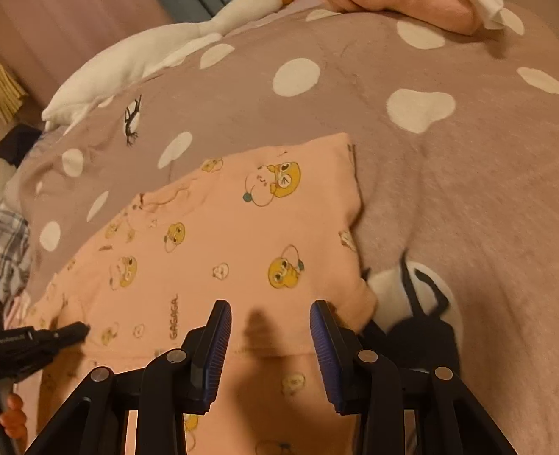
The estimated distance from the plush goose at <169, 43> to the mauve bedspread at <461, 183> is sixty-eight centimetres.
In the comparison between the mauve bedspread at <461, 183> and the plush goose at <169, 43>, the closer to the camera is the mauve bedspread.
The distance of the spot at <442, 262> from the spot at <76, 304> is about thirty-six centimetres.
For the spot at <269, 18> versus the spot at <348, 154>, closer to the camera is the spot at <348, 154>.
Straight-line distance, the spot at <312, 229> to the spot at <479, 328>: eleven centimetres.
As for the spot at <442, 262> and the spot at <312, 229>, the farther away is the spot at <312, 229>.
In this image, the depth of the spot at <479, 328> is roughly nine centimetres.
